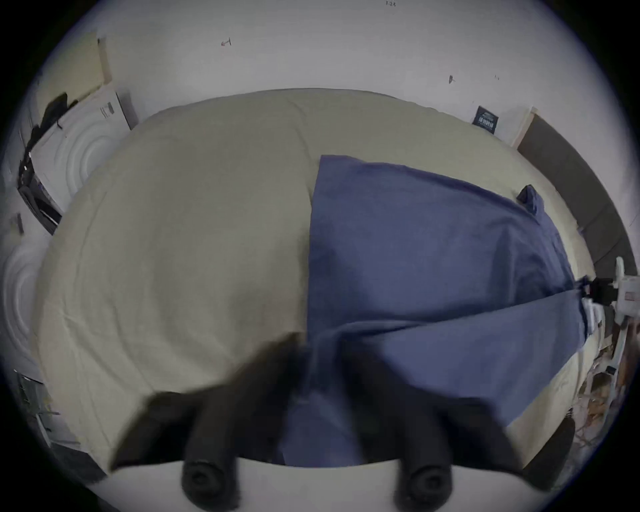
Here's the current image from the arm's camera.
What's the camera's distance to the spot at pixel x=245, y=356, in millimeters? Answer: approximately 115 millimeters
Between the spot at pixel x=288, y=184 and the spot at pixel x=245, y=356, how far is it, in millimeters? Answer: approximately 176 millimeters
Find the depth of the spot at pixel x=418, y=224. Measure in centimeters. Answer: approximately 19.9 centimeters
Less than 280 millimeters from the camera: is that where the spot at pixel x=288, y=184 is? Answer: yes
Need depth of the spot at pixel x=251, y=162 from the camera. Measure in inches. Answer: approximately 8.8 inches
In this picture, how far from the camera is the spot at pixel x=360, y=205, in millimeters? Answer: approximately 191 millimeters
